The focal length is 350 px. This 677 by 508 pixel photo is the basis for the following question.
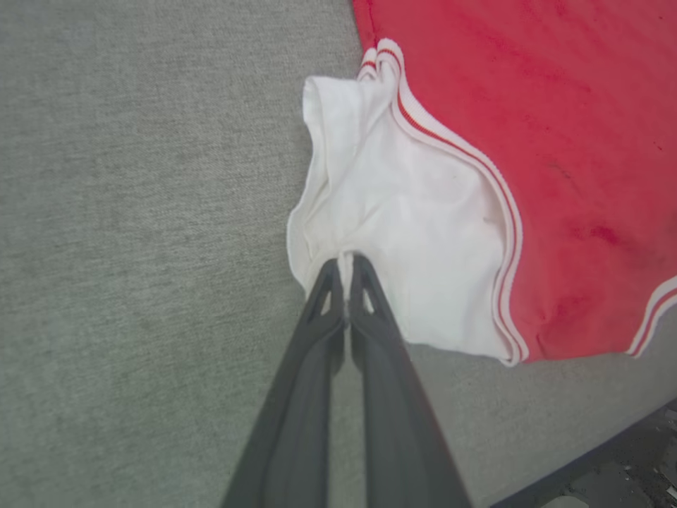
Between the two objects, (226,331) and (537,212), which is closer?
(226,331)

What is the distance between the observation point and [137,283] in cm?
13.3

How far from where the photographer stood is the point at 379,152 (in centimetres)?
14.8

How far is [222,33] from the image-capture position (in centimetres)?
16.1

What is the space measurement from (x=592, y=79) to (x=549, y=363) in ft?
0.580

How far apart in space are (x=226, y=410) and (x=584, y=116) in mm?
243

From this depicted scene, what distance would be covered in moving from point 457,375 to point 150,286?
0.133 m

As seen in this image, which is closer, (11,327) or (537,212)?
(11,327)

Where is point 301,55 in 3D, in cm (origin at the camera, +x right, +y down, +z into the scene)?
(-1.8, -9.6, 16.5)

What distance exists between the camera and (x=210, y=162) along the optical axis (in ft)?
0.479

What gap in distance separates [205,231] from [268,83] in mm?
74

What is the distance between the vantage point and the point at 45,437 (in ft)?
0.397

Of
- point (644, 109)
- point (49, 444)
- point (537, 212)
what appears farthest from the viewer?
point (644, 109)

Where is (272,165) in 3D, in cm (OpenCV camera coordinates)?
(-2.8, -3.8, 15.0)

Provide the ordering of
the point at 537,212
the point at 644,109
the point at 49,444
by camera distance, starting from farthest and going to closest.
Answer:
the point at 644,109 > the point at 537,212 > the point at 49,444

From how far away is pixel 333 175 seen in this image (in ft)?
0.442

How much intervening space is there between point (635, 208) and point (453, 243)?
0.132m

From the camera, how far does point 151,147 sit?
0.470 feet

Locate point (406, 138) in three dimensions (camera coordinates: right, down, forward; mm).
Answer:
(32, -54, 157)

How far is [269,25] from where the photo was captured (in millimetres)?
167

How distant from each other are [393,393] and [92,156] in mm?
145

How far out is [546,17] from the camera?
0.201 metres
